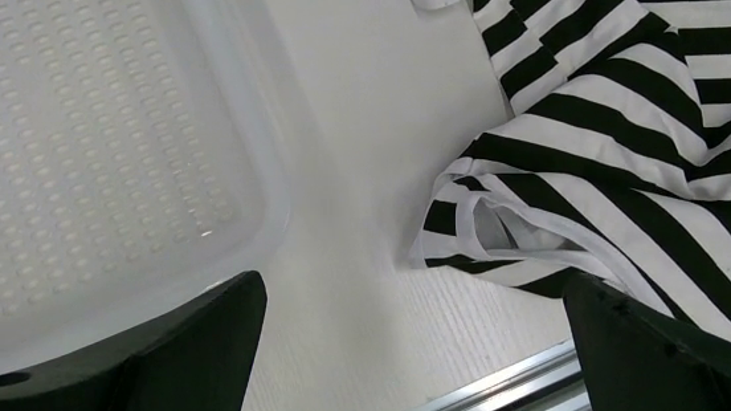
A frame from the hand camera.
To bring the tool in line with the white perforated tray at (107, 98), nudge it left.
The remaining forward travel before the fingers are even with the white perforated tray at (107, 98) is eight inches.
